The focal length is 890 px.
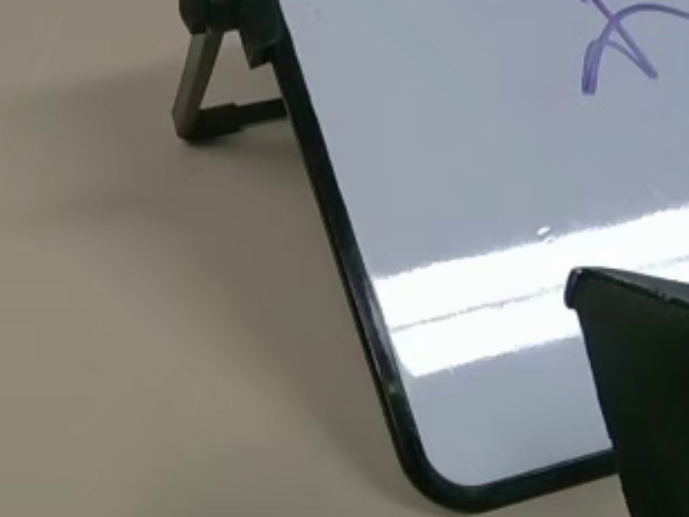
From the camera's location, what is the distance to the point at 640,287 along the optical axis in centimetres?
9.5

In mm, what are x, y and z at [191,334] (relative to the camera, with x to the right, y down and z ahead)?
(-46, 23, 263)

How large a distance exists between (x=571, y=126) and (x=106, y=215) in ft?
0.492

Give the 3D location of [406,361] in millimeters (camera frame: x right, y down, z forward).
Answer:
(12, 21, 189)

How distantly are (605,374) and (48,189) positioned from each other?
0.748 ft

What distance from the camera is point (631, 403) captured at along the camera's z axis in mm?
97

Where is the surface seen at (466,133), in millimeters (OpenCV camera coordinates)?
(27, -29, 207)

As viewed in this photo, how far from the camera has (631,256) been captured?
206 millimetres

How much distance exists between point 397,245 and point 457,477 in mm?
50

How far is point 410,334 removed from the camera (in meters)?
0.191

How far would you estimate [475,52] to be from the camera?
21.4 cm

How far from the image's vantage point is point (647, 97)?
0.220 metres

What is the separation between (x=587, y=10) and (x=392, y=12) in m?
0.049

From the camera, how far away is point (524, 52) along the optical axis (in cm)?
21.7

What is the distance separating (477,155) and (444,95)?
16 mm

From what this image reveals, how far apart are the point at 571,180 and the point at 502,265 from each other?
0.028 m

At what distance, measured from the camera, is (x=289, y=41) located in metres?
0.205

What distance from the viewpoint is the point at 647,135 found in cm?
21.7
